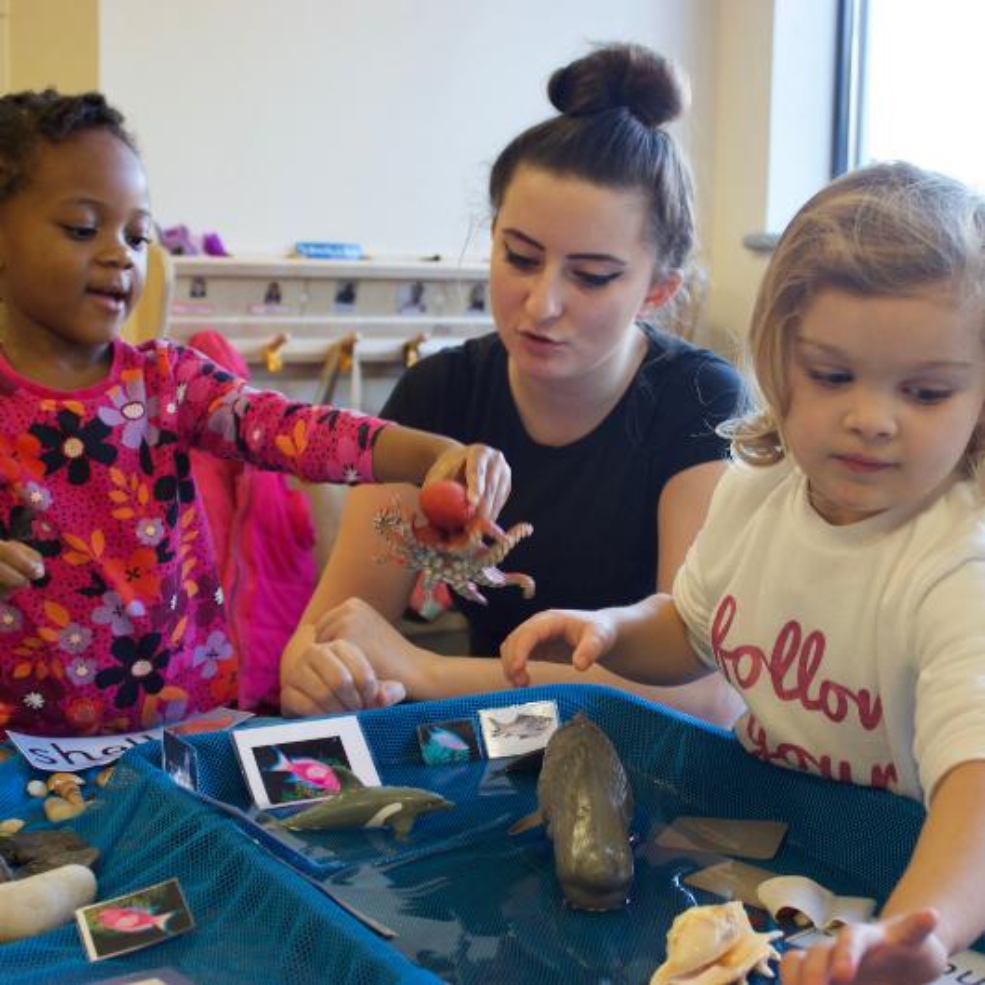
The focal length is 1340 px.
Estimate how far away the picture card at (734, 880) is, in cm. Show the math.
Edges: (683, 879), (758, 898)
Physical size ≈ 4.6 cm
Size in pixels = √((758 - 683)² + (898 - 879)²) = 77 px
Depth = focal length × physical size / size in pixels = 1340 × 4.6 / 77 = 80.1 cm
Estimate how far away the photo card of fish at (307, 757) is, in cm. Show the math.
Edges: (242, 774), (367, 743)
Physical size ≈ 8.9 cm
Size in pixels = √((367 - 242)² + (774 - 743)²) = 129 px
Depth = focal length × physical size / size in pixels = 1340 × 8.9 / 129 = 92.4 cm
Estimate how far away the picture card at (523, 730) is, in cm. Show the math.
Edges: (480, 736), (559, 724)
Physical size ≈ 5.9 cm
Size in pixels = √((559 - 480)² + (736 - 724)²) = 80 px
Depth = focal length × physical size / size in pixels = 1340 × 5.9 / 80 = 98.8 cm
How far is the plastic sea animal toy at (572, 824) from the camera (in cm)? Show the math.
Edges: (579, 714), (584, 910)
Physical size ≈ 11.9 cm
Size in pixels = √((584 - 579)² + (910 - 714)²) = 196 px
Depth = focal length × physical size / size in pixels = 1340 × 11.9 / 196 = 81.4 cm
